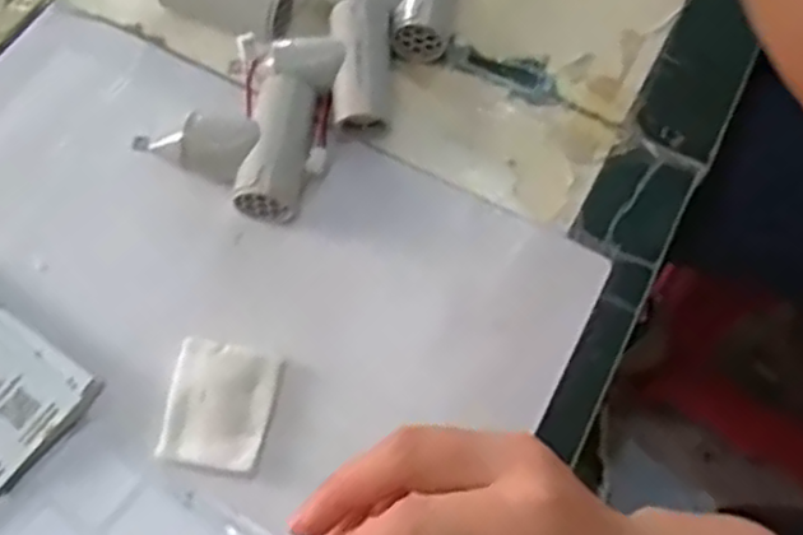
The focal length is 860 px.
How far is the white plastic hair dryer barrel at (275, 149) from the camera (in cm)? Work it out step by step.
Edges: (297, 78), (259, 221)
True span ≈ 8.1 cm
Apparent span = sqrt((297 - 259)^2 + (221 - 78)^2) = 148 px
Depth = focal length * true span / apparent span = 860 * 8.1 / 148 = 47.1 cm
